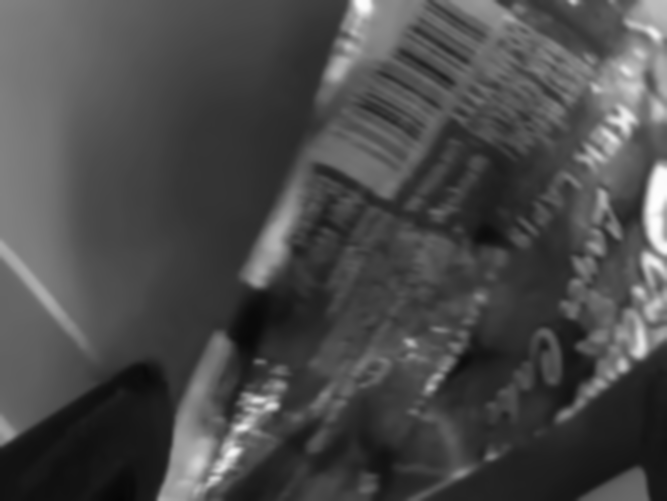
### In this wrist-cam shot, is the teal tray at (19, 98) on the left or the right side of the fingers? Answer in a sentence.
The lateral correction needed for the teal tray at (19, 98) is to the left.

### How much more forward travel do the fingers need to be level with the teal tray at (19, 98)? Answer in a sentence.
Moving straight along its axis, the tool tip reaches the level of the teal tray at (19, 98) after 3.9 centimeters.

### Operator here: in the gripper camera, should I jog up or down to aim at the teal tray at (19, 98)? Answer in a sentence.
Seen from the hand camera, aiming at the teal tray at (19, 98) calls for a shift up.

